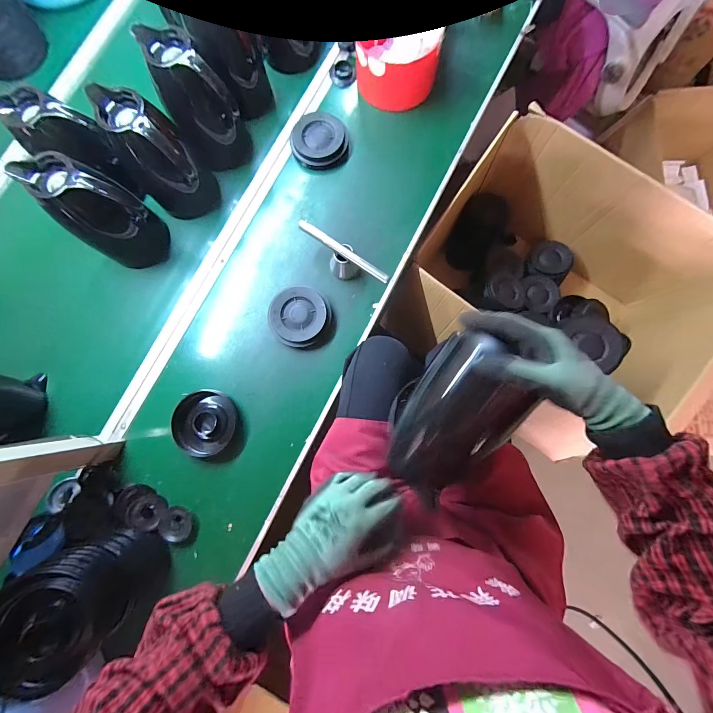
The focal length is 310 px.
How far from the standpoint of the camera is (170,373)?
61.4 centimetres

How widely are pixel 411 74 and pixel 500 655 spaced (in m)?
0.84

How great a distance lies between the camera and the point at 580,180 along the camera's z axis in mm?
799

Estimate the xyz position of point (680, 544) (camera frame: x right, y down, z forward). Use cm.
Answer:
(28.0, 16.2, 27.0)

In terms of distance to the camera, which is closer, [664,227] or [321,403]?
[321,403]

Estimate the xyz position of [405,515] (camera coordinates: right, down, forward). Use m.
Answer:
(0.063, 0.207, 0.405)

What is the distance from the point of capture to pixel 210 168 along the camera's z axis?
2.188ft

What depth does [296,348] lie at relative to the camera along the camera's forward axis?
2.004 feet

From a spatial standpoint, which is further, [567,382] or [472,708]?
[567,382]

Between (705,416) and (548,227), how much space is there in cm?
88.2

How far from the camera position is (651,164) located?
1089mm

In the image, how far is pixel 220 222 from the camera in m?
0.67

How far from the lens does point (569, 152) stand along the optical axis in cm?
75.5

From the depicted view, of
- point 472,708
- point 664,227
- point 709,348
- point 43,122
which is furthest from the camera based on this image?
point 664,227

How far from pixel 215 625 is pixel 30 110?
2.537ft

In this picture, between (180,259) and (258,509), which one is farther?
(180,259)

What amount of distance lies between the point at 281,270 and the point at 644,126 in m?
1.45

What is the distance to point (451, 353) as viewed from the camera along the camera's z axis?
382 mm

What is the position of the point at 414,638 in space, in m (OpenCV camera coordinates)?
(0.044, 0.213, 0.236)

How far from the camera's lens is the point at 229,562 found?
22.28 inches

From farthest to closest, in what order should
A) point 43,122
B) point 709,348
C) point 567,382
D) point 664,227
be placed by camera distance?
point 664,227, point 709,348, point 43,122, point 567,382

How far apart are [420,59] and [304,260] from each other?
0.43 m

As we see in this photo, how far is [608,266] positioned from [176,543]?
1277mm
